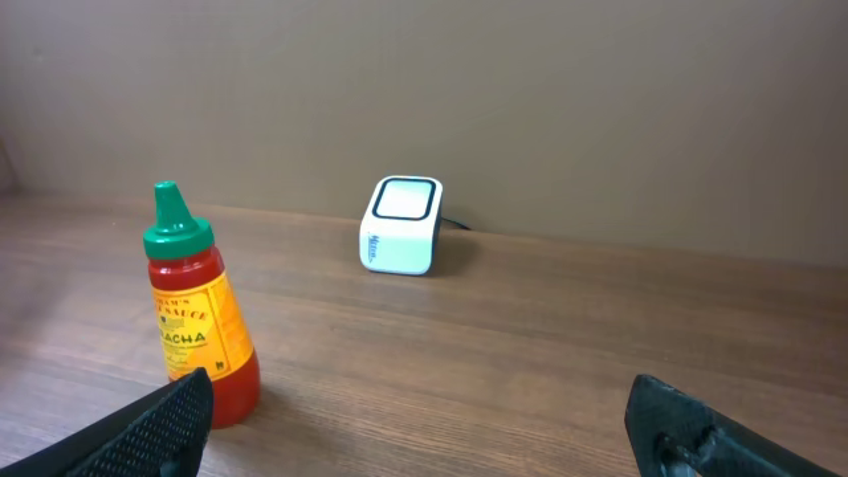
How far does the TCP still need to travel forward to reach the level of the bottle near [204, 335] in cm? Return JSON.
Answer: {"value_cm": 15.7}
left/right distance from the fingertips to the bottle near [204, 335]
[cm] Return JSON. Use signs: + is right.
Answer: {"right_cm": -14.3}
